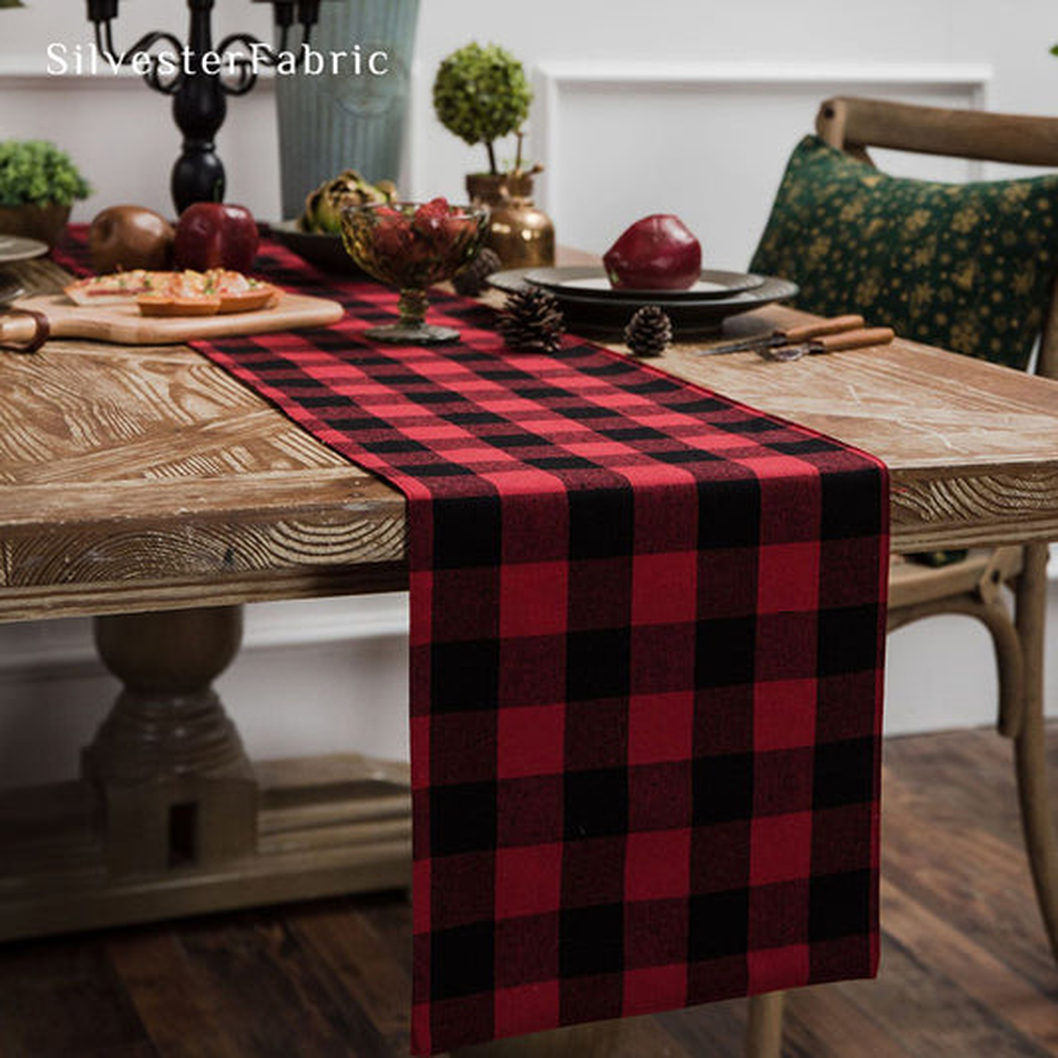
Q1. Verify: the knife on table at (785, 336) has smaller depth from the camera than the potted topiary ball at (485, 120).
A1. Yes

Q2. Quick one: depth of the red apple at (654, 255)? Round it.
A2. The depth is 220 cm.

Q3. What's the distance from my viewpoint to the black ceramic plate at (624, 308)? Round it.
A3. I'd estimate 216 cm.

